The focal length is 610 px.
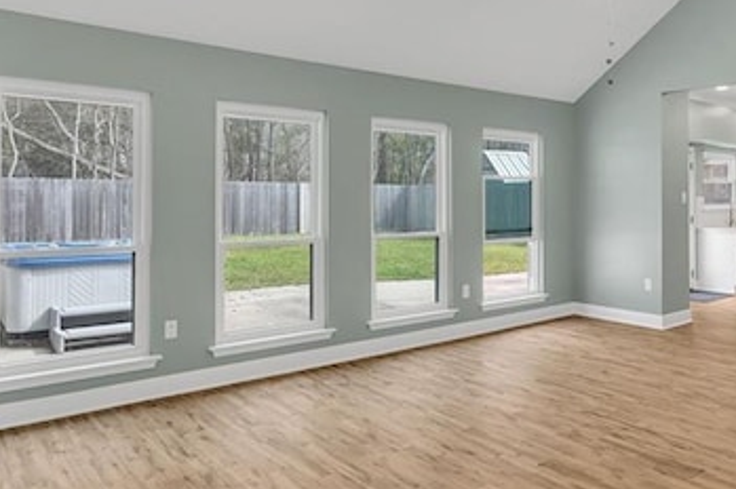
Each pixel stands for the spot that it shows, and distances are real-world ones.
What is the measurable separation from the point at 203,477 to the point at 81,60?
276cm

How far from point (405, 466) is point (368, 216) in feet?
8.86

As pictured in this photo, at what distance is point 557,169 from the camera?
6729 millimetres

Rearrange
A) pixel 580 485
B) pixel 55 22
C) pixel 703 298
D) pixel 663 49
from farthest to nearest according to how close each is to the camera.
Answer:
pixel 703 298
pixel 663 49
pixel 55 22
pixel 580 485

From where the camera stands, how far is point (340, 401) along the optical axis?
432 cm

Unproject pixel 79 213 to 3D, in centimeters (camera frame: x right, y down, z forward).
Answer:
(-184, -22, 439)

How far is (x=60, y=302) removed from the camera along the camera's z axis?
4.40 meters

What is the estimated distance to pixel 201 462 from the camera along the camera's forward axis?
11.3 feet

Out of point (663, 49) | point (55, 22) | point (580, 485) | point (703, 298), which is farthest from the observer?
point (703, 298)

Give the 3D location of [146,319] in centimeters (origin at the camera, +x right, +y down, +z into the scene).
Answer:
(-148, 50, 460)

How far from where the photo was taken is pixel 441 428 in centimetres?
369

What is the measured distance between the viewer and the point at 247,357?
4.95 meters

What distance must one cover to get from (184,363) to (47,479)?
1.41 meters

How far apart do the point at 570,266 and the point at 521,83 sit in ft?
7.37

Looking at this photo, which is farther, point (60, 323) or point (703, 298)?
point (703, 298)

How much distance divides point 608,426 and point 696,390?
105 cm

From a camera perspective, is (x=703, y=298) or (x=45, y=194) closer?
(x=45, y=194)

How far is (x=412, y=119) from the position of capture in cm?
571

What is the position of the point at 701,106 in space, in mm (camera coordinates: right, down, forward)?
(4625, -1911, 7718)

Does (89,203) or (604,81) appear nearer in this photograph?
(89,203)

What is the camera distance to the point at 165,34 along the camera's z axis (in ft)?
14.8

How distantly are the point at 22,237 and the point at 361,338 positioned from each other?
8.52 ft

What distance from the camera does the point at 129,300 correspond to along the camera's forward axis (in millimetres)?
4612
